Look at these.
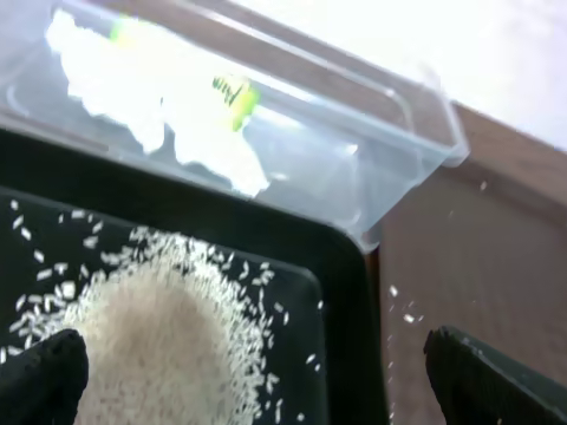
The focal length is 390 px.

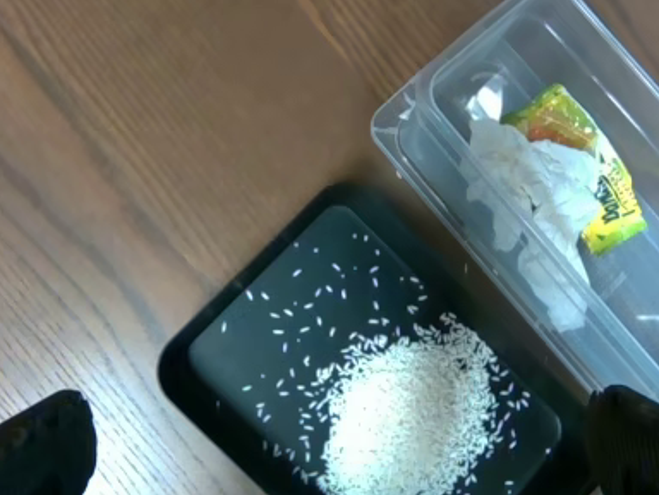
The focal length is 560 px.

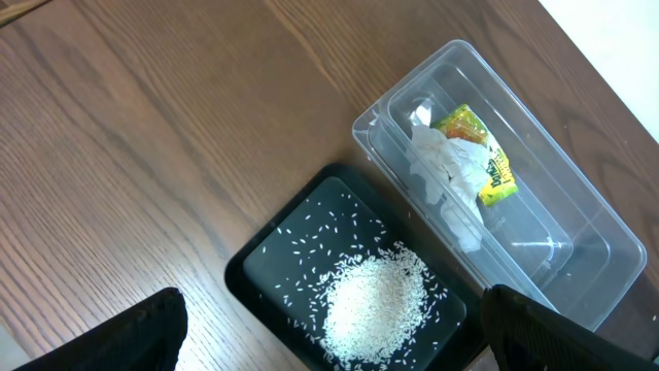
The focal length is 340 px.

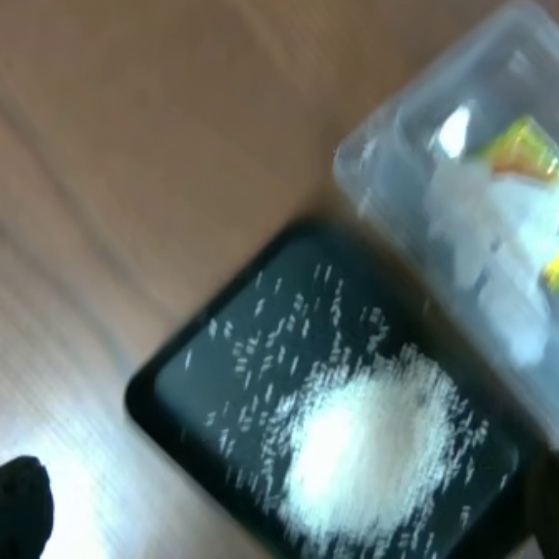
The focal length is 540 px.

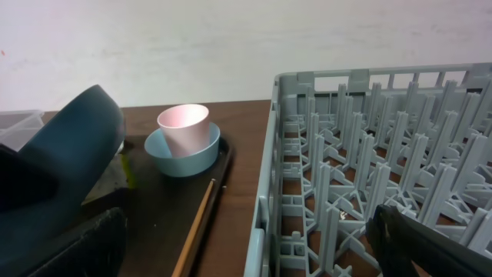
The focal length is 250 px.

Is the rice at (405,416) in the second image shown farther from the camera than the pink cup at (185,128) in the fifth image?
yes
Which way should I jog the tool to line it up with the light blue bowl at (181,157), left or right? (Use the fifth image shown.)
left
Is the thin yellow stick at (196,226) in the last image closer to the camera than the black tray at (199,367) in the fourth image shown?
yes
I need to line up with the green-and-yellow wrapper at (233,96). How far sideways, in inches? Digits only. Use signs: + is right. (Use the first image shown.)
-0.7
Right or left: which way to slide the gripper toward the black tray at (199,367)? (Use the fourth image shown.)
left
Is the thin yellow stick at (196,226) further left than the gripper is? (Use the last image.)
yes
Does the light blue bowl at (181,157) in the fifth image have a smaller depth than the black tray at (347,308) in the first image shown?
no
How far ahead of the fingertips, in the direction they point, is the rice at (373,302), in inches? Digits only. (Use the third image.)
9.0
